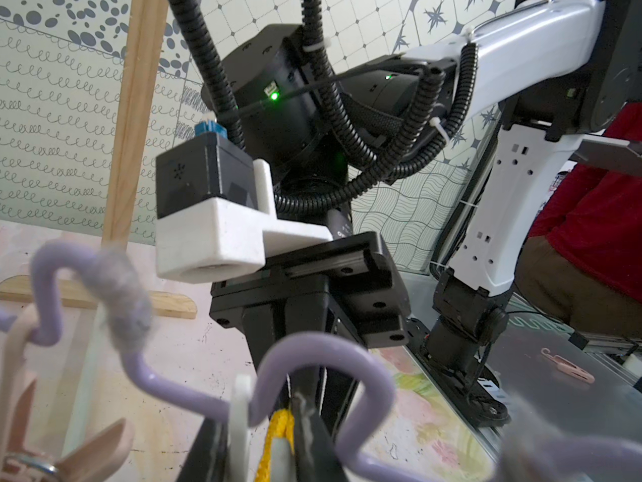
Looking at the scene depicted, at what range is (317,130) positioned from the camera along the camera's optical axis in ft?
0.680

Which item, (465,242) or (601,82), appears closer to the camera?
(601,82)

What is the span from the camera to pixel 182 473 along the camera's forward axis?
0.063 meters

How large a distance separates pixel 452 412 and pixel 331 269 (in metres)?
0.404

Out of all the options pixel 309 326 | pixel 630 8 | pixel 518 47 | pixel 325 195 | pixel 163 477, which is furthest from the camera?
pixel 630 8

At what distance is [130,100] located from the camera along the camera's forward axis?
0.269 meters

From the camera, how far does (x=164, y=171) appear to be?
0.391 feet

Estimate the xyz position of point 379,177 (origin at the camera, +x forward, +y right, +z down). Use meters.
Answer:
(0.202, 0.031, -0.034)

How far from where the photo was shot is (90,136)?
502 millimetres

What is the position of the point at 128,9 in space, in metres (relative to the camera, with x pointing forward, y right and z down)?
(0.452, -0.287, -0.324)

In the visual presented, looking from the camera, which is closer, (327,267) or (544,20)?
(327,267)

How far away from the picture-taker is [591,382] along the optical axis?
0.723 m

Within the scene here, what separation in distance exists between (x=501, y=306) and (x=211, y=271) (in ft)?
1.553

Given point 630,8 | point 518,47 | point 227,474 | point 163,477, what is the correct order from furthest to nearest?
1. point 630,8
2. point 518,47
3. point 163,477
4. point 227,474

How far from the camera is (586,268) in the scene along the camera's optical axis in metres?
1.204

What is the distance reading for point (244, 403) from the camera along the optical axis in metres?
0.083

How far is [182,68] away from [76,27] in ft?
0.520

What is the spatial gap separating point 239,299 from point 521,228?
388 millimetres

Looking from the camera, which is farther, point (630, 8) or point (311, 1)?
point (630, 8)

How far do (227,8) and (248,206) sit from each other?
0.521m

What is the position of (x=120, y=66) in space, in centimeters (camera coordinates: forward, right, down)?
(48.1, -31.7, -25.9)

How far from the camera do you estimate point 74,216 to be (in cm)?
54.3

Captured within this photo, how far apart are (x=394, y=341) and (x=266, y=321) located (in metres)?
0.075
